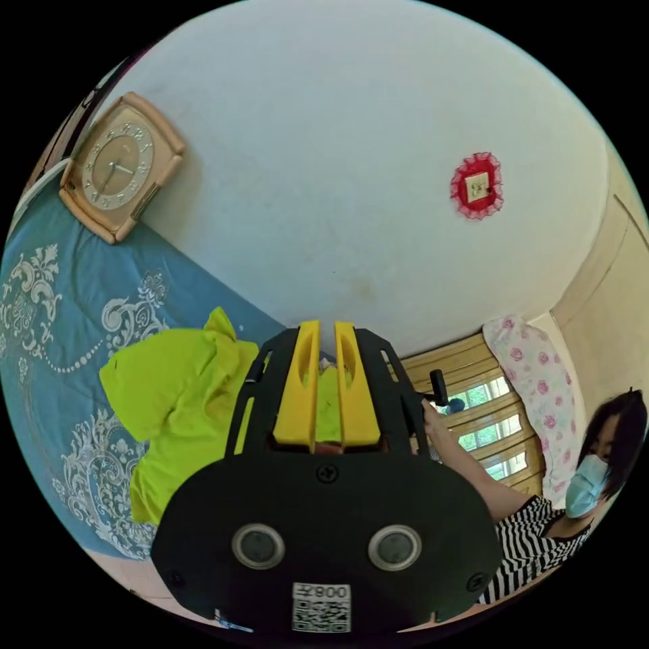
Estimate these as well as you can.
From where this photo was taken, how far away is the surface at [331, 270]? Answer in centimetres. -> 80.0 centimetres
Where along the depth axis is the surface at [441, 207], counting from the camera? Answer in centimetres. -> 55.6 centimetres
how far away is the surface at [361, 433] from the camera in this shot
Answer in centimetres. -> 6.3 centimetres
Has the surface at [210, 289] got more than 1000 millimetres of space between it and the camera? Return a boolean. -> false
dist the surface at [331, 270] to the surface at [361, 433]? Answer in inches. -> 31.4 inches
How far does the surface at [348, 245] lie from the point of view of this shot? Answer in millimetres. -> 696 millimetres
